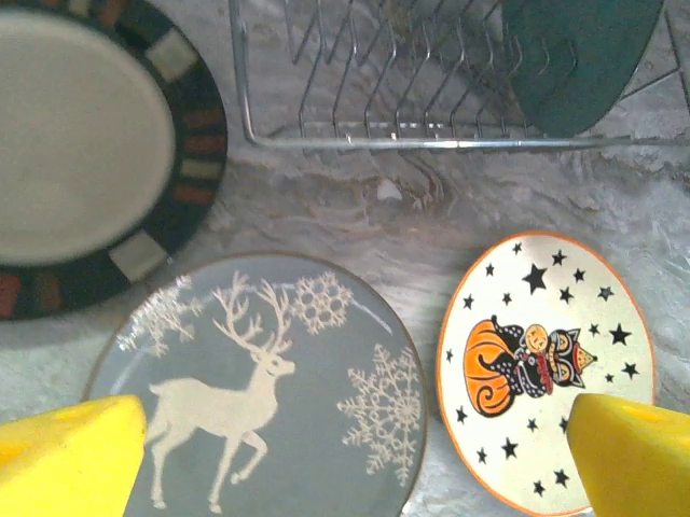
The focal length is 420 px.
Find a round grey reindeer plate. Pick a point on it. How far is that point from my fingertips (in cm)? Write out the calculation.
Where the fingertips would meet: pixel (356, 418), depth ~ 9.3 cm
Round grey reindeer plate: pixel (259, 393), depth ~ 27.5 cm
Ahead = object depth - fingertip depth = 27.5 - 9.3 = 18.2 cm
Right of the fingertips ~ -6.1 cm
Down from the fingertips ~ 5.3 cm
Distance = sqrt(ahead**2 + right**2 + down**2) = sqrt(18.2**2 + (-6.1)**2 + 5.3**2) = 19.9 cm
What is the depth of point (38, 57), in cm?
26.4
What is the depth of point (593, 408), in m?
0.084
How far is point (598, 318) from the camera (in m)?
0.372
